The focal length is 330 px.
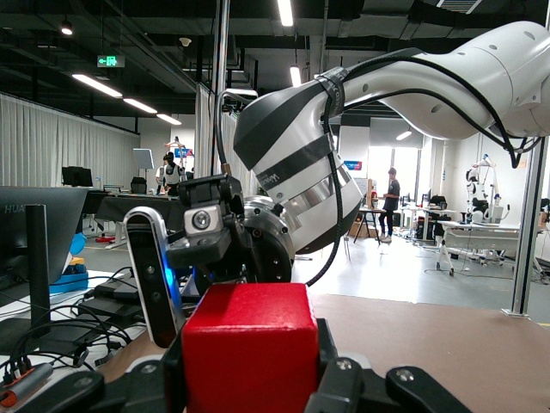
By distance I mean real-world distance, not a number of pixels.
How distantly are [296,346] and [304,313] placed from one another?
15mm

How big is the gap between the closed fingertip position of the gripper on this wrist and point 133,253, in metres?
0.088

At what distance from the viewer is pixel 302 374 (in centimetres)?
12.0

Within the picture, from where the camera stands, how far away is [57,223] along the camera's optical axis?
39.41 inches

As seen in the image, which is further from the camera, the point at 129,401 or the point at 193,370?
the point at 193,370

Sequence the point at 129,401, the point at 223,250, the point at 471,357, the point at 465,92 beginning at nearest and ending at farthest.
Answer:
the point at 129,401 < the point at 223,250 < the point at 465,92 < the point at 471,357

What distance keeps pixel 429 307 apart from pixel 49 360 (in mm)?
1195

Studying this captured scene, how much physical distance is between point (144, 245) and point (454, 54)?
0.438 m

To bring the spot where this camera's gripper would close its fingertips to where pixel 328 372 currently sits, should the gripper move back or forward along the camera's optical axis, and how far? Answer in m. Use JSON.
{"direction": "back", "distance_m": 0.053}

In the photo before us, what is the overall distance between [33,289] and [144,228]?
858mm

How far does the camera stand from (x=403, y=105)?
0.427 m

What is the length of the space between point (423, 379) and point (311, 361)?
3.7cm

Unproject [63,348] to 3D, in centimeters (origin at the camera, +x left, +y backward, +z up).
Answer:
(49.5, -76.1, -31.8)

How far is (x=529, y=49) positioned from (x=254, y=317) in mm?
498

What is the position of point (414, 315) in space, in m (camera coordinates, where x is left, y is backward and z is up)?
(-0.478, -1.156, -0.366)

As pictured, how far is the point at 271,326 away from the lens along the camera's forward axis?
0.122 metres

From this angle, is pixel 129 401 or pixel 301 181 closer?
pixel 129 401

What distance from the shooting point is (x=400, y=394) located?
3.99 inches

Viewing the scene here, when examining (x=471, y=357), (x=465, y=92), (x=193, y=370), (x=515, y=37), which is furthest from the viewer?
(x=471, y=357)

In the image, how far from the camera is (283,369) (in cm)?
12.0

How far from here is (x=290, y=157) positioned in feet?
1.185

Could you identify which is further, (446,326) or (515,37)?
(446,326)

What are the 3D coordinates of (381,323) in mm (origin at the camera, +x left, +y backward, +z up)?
(-331, -1063, -361)

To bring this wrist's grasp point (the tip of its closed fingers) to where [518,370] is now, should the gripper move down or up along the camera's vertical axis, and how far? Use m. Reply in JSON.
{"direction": "down", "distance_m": 0.334}

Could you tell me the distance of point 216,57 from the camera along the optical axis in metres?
1.307

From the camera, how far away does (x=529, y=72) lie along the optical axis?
415 mm

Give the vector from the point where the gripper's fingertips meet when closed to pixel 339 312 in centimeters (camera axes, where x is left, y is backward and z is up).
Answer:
(-21.9, -97.1, -28.7)
